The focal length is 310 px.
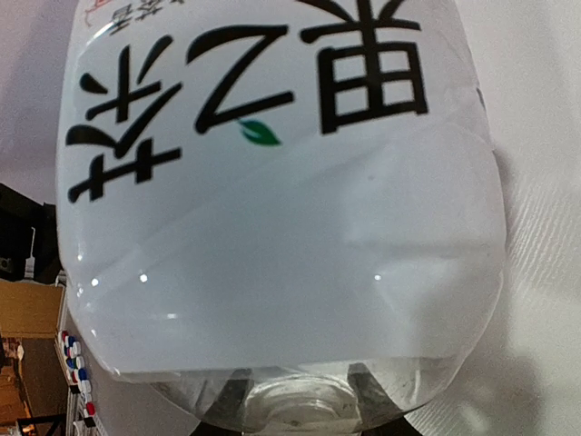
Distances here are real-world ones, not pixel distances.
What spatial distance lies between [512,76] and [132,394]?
0.719 meters

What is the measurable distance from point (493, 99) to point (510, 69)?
0.038m

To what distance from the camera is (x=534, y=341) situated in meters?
0.175

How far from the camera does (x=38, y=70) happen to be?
18.78 inches

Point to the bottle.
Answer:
[272, 173]

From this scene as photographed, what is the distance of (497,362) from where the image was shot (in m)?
0.189

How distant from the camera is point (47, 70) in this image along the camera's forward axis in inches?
19.36

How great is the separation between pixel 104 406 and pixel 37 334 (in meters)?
1.339

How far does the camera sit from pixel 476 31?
0.227m

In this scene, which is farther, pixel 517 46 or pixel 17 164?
pixel 17 164

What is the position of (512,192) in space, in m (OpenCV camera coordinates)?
(0.182, -0.021, 0.203)

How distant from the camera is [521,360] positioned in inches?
7.00

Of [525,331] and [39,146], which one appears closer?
[525,331]

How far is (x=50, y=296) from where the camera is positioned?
4.395 feet

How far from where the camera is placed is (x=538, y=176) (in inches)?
7.50

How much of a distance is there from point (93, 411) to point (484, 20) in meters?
1.017

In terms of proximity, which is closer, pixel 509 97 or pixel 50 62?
pixel 509 97

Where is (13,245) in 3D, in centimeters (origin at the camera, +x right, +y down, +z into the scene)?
(-21.3, 2.1, 18.1)
